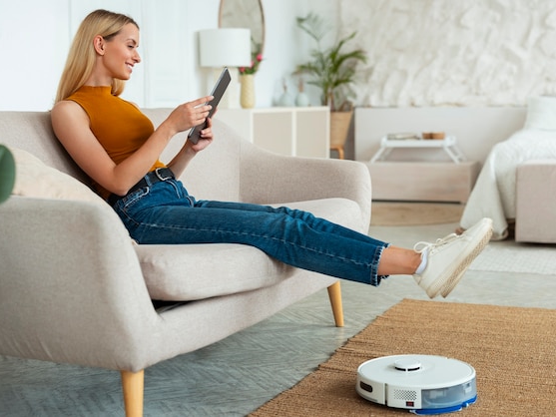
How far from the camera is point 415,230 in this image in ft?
17.1

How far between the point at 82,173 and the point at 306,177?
90 cm

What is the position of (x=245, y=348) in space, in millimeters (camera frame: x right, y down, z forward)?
(-103, 438, 2677)

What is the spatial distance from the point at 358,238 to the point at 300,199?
36.8 inches

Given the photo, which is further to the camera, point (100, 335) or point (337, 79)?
point (337, 79)

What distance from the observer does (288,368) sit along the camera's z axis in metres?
2.46

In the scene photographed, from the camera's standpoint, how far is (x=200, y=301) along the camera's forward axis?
204 cm

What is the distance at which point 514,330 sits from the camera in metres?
2.78

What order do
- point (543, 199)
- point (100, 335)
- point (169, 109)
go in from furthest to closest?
point (543, 199), point (169, 109), point (100, 335)

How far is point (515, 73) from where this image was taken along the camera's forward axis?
22.5 feet

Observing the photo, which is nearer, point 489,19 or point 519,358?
point 519,358

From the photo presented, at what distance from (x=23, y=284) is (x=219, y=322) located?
477 millimetres

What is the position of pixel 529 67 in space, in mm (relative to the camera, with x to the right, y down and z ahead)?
(2004, -1125, 6805)

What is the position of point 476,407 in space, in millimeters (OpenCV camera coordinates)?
(474, 475, 2039)

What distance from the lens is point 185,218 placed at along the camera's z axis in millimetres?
2228

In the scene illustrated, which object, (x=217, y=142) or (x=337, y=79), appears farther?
(x=337, y=79)

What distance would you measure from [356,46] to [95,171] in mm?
5387

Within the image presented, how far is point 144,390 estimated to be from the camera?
2300 millimetres

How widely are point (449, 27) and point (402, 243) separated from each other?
2.96m

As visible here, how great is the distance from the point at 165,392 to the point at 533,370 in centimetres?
100

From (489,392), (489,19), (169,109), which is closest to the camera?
(489,392)

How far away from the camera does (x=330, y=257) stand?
2.11m

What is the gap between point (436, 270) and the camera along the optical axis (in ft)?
7.07
